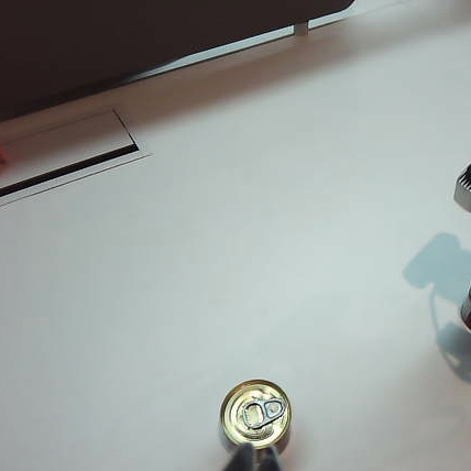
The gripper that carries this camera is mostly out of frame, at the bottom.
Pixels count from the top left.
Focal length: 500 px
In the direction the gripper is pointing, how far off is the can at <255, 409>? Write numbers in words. nineteen centimetres
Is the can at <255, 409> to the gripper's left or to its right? left
